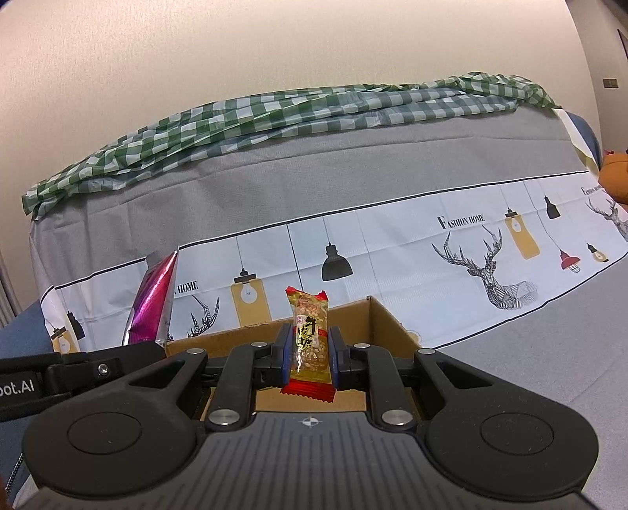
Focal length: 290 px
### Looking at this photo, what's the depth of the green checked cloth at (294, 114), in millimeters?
approximately 538mm

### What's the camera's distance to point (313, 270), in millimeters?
approximately 538mm

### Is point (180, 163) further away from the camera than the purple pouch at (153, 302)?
yes

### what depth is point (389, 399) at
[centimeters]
approximately 6.2cm

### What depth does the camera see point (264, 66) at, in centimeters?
approximately 63.8cm

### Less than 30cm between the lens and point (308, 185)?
no

